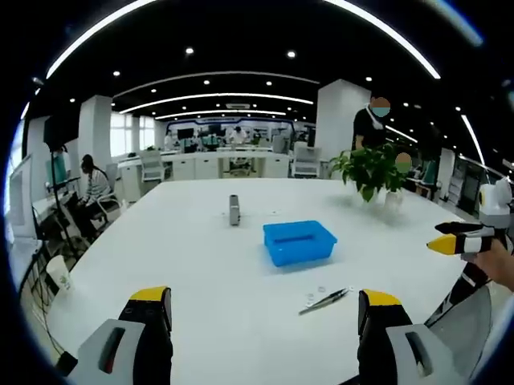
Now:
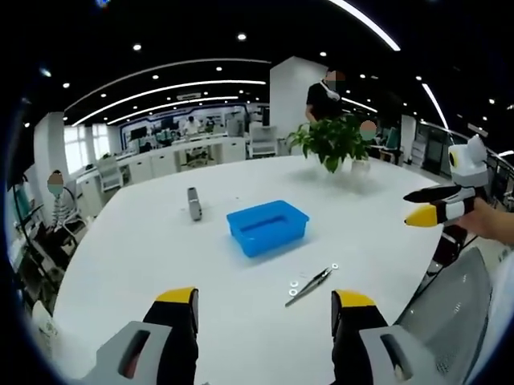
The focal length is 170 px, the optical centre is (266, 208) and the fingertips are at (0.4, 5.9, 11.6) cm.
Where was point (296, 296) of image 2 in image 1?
[311, 307]
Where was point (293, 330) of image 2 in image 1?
[300, 337]
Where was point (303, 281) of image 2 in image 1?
[320, 296]
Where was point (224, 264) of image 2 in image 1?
[252, 268]
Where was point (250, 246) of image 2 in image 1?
[280, 257]
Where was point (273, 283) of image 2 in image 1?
[292, 293]
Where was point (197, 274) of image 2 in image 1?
[222, 275]
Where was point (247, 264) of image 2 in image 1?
[273, 273]
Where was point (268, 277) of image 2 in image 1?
[289, 287]
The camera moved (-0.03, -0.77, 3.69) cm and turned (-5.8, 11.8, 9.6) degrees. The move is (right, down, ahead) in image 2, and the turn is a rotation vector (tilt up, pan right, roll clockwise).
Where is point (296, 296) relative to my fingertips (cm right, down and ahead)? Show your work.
Match in image 1: (311, 307)
Lens distortion: too large to triangulate
Depth ≈ 26.4 cm
Right of the camera ≈ 5.2 cm
Down from the camera ≈ 15.2 cm
Offset = (right, down, depth) - fingertips = (5.2, 15.2, 26.4) - (0.4, 5.9, 11.6) = (4.8, 9.3, 14.8) cm
Is that point where the fingertips would close? no
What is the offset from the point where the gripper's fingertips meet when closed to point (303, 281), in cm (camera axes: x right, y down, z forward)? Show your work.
Match in image 1: (320, 296)
Lens distortion: too large to triangulate
Depth ≈ 29.4 cm
Right of the camera ≈ 7.0 cm
Down from the camera ≈ 13.8 cm
Offset = (right, down, depth) - fingertips = (7.0, 13.8, 29.4) - (0.4, 5.9, 11.6) = (6.6, 7.9, 17.8) cm
Is that point where the fingertips would close? no
